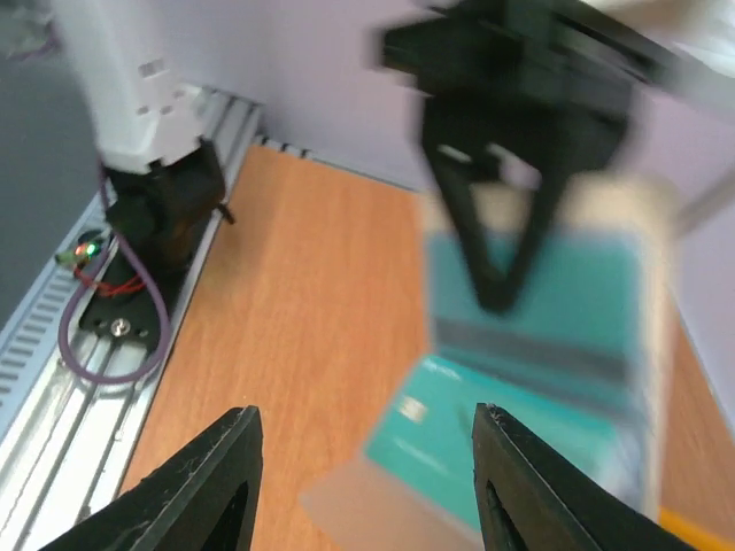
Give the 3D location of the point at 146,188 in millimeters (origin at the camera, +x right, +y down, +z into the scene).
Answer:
(-166, -64, 343)

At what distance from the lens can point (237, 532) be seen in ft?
0.28

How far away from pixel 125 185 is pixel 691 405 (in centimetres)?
71.8

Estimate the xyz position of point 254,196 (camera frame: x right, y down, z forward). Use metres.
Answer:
(-0.137, -0.094, 0.563)

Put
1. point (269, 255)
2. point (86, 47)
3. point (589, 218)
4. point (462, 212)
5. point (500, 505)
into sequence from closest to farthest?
point (500, 505) → point (589, 218) → point (462, 212) → point (86, 47) → point (269, 255)

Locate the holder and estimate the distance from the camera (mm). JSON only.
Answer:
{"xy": [649, 264], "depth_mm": 143}

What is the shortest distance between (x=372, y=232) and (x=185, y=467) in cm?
53.5

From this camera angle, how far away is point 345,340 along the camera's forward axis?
1.589 feet

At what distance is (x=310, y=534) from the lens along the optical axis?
365mm

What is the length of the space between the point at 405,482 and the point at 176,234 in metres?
0.28

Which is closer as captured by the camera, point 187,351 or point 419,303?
point 187,351

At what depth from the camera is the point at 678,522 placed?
0.40m

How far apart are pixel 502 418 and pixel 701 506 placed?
1.975 feet

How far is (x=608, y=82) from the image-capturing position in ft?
0.45

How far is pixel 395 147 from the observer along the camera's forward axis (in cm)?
71.4

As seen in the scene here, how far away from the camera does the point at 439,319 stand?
0.671 feet

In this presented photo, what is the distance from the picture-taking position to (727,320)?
0.67 metres

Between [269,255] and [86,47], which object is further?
[269,255]
